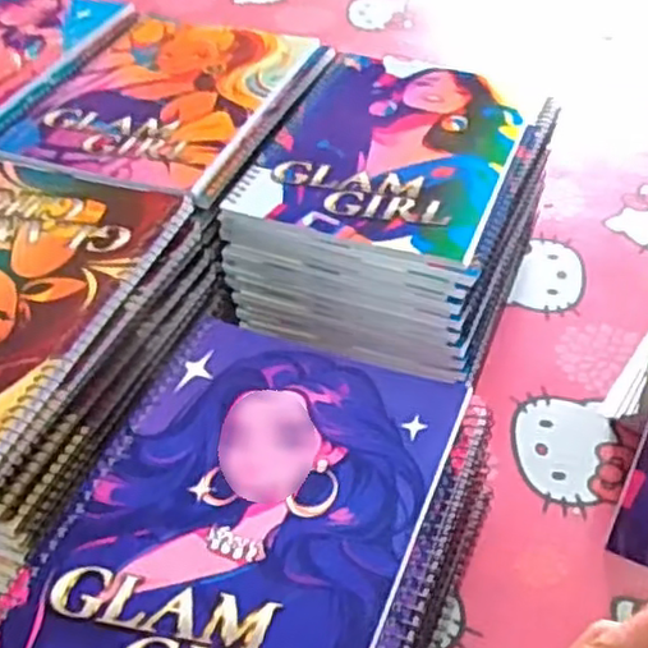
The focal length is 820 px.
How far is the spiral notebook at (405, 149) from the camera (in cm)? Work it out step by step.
Endpoints: (223, 211), (550, 119)
Real span ≈ 21.6 cm
Span in the image = √((550 - 223)² + (211 - 119)²) = 340 px
Depth = focal length · real span / span in the image = 820 · 21.6 / 340 = 52.1 cm
